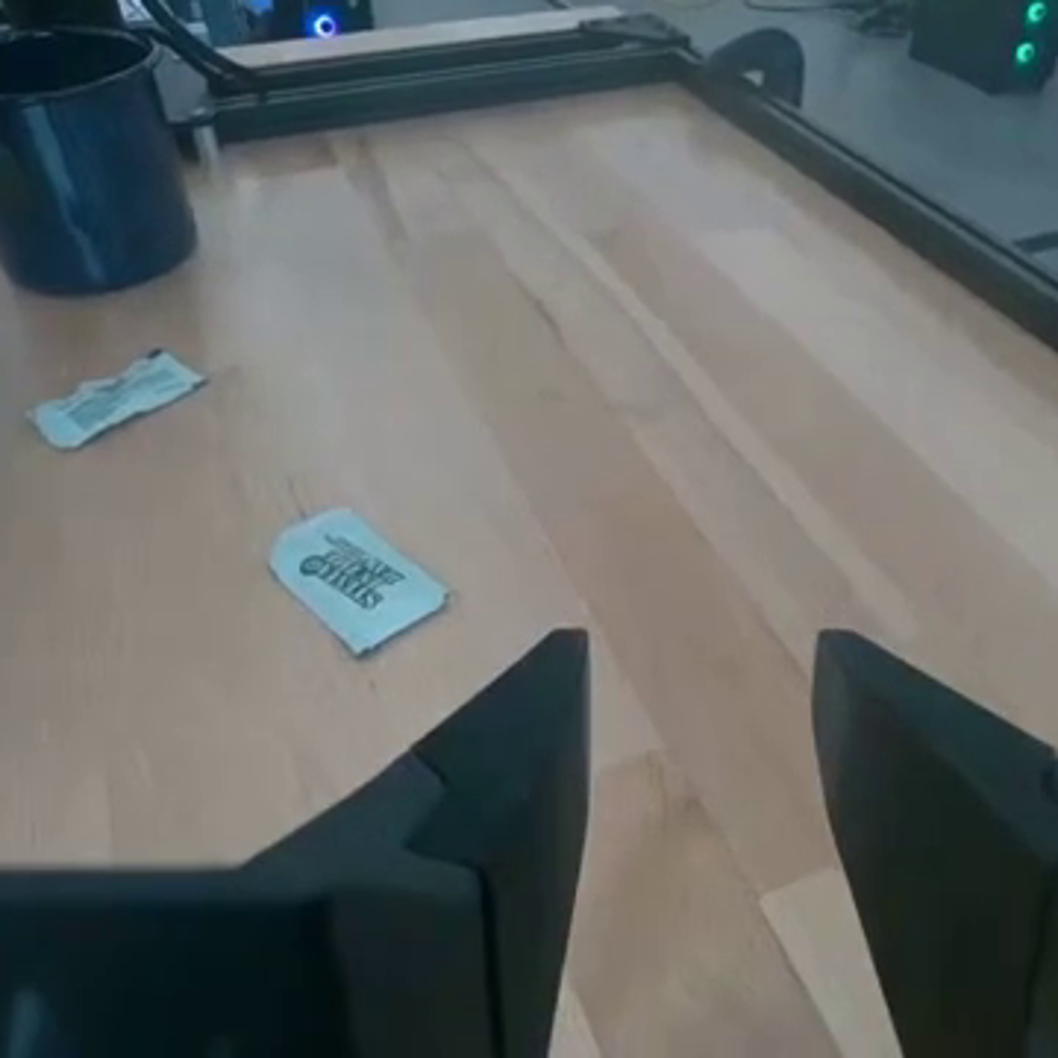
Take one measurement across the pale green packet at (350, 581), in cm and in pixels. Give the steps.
True span ≈ 3.3 cm
Edges: (318, 616), (387, 543)
Span in pixels = √((387 - 318)² + (616 - 543)²) = 100 px
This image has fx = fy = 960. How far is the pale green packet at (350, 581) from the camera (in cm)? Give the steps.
Distance from the camera = focal length × true span / span in pixels = 960 × 3.3 / 100 = 31.7 cm
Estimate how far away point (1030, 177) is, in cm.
286.5
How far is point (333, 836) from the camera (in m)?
0.061
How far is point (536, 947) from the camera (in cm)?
7.4
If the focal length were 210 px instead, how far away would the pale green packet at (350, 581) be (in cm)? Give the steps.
Distance from the camera = focal length × true span / span in pixels = 210 × 3.3 / 100 = 6.9 cm
